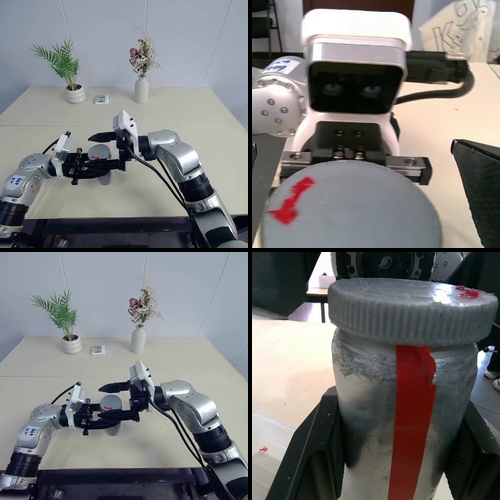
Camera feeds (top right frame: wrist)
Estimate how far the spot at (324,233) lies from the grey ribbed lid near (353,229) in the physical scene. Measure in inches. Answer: Roughly 0.3 inches
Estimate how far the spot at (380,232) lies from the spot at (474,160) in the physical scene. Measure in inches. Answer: Roughly 1.6 inches
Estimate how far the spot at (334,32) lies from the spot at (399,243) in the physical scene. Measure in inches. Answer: Roughly 3.6 inches
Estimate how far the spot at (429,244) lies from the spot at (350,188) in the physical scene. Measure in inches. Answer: Roughly 0.9 inches
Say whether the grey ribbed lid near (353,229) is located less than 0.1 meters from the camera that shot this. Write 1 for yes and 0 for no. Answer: 1
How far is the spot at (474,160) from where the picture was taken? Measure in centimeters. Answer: Roughly 9.4 centimeters
